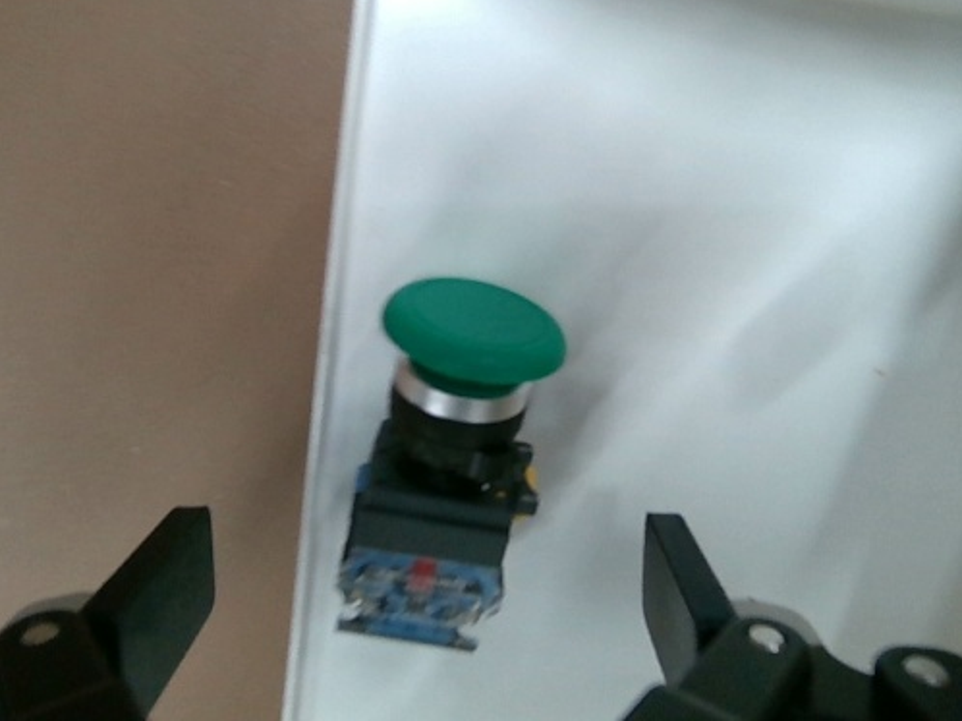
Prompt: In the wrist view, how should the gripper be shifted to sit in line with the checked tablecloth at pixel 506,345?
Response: I can't find the checked tablecloth in this picture.

